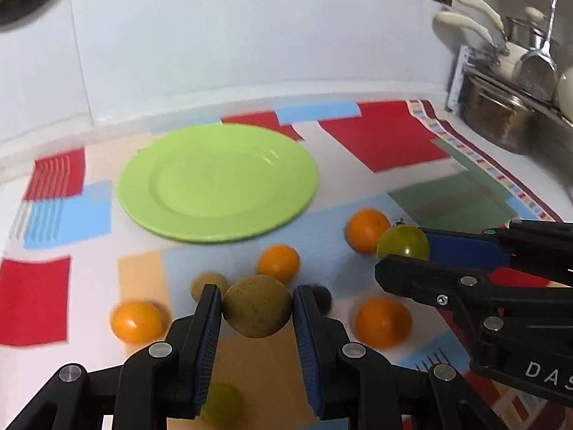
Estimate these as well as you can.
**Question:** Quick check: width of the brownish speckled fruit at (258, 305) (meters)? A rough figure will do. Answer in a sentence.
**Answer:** For the brownish speckled fruit at (258, 305), the width is 0.03 m.

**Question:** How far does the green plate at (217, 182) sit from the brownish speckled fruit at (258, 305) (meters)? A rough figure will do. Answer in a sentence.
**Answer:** Measured in 3D, the distance from the brownish speckled fruit at (258, 305) to the green plate at (217, 182) is 0.23 m.

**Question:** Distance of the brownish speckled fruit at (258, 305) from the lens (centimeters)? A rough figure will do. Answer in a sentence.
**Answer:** Looking through the camera, the brownish speckled fruit at (258, 305) is about 11 cm away.

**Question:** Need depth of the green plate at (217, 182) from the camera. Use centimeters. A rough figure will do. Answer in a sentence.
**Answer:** From the lens, the green plate at (217, 182) is about 33 cm away.

